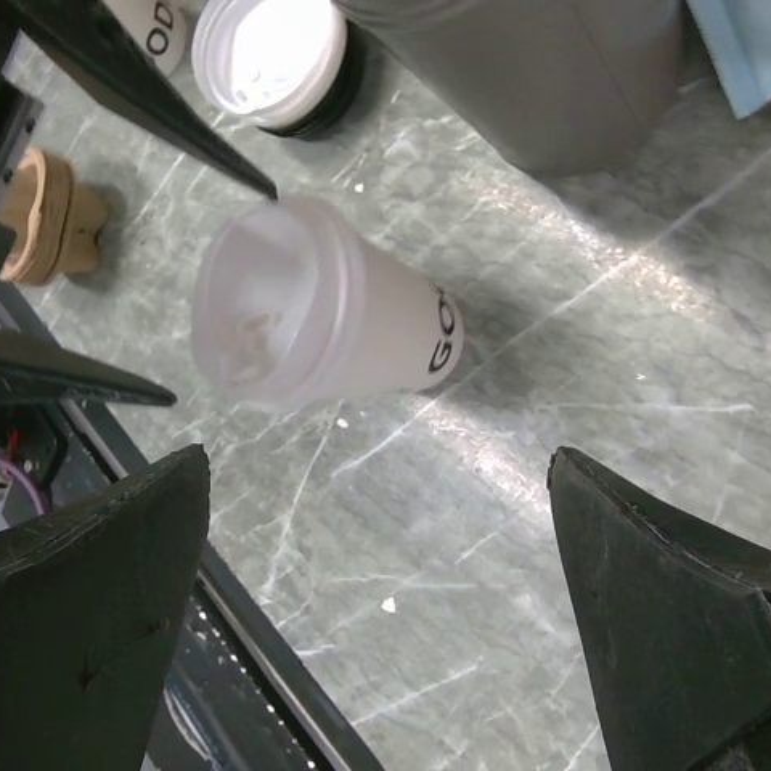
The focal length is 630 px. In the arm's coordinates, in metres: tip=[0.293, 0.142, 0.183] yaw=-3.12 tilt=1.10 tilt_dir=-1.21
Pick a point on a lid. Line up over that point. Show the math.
Lid: at (267, 57)
Going straight down, the gripper lands at: (601, 459)
Gap right in the image ≈ -0.175 m
Gap up in the image ≈ 0.242 m
Image right, in the arm's axes = (cos(yaw), sin(yaw)) = (cos(-3.12), sin(-3.12)) = (-1.000, -0.022)
Image up, in the arm's axes = (-sin(yaw), cos(yaw)) = (0.022, -1.000)
Move = gap right × image right + gap up × image up = -0.175 × (-1.000, -0.022) + 0.242 × (0.022, -1.000) = (0.180, -0.238) m
Target = tip + move = (0.293, 0.142) + (0.180, -0.238) = (0.473, -0.096) m
Distance to move = √(0.180² + (-0.238)²) = 0.298 m
Already lined up (within 0.02 m)? 0.298 ≥ 0.02, so no
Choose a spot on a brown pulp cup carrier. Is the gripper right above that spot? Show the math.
Brown pulp cup carrier: at (57, 216)
Going straight down, the gripper lands at: (601, 459)
Gap right in the image ≈ -0.381 m
Gap up in the image ≈ 0.183 m
Image right, in the arm's axes = (cos(yaw), sin(yaw)) = (cos(-3.12), sin(-3.12)) = (-1.000, -0.022)
Image up, in the arm's axes = (-sin(yaw), cos(yaw)) = (0.022, -1.000)
Move = gap right × image right + gap up × image up = -0.381 × (-1.000, -0.022) + 0.183 × (0.022, -1.000) = (0.385, -0.175) m
Target = tip + move = (0.293, 0.142) + (0.385, -0.175) = (0.678, -0.033) m
Distance to move = √(0.385² + (-0.175)²) = 0.423 m
Lined up (within 0.02 m)? 0.423 ≥ 0.02, so no
